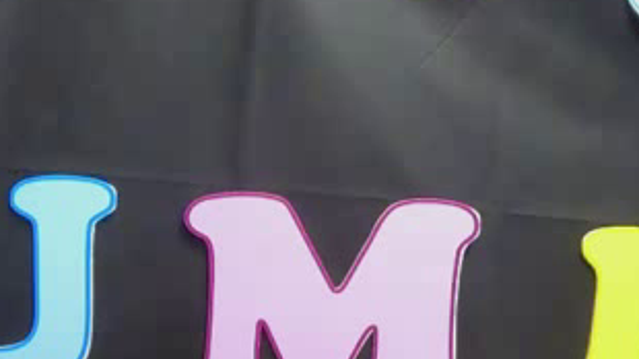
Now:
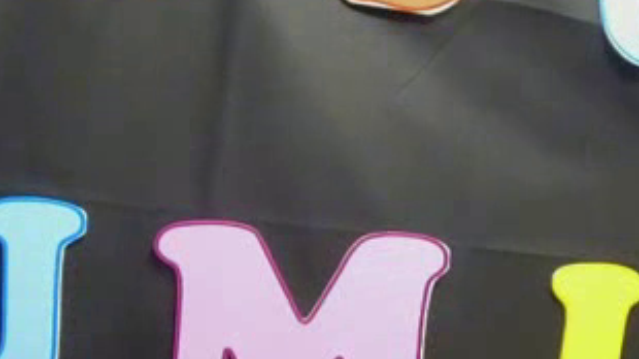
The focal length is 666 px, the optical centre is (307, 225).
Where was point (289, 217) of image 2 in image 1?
[319, 187]
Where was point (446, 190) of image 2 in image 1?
[474, 157]
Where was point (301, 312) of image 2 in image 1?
[334, 282]
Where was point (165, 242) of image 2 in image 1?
[196, 215]
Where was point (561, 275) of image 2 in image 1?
[591, 239]
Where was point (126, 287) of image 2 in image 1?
[158, 262]
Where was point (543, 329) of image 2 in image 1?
[574, 293]
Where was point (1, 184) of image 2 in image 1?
[29, 164]
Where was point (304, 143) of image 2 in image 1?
[331, 113]
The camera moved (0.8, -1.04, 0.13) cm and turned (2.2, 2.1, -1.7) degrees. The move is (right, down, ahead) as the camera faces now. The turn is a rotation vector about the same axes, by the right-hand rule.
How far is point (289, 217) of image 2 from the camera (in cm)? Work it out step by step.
Same point in image 1: (319, 187)
Lens distortion: small
Corrected for the turn = (319, 187) rotated by (-2.2, -2.1, 1.7) degrees = (295, 213)
Parallax in x = 295 - 289 = 6 px, too small to triangulate
Depth ≈ 77.1 cm
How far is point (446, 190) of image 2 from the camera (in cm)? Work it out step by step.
Same point in image 1: (474, 157)
Lens distortion: too large to triangulate
Depth ≈ 80.6 cm
